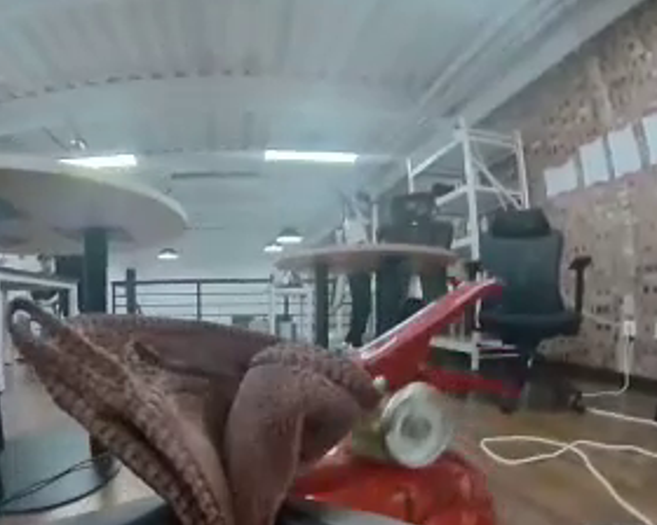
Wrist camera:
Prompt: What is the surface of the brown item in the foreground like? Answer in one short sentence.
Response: It has a fuzzy, ribbed texture like a towel.

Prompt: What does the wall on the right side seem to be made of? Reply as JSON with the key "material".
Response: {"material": "brick"}

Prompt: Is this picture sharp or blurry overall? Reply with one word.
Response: Blurry

Prompt: ok so the surface at <104, 399> and the surface at <181, 73>, which one is further away from the camera in this shot
Tell me briefly.
Response: Probably the surface at <181, 73>.

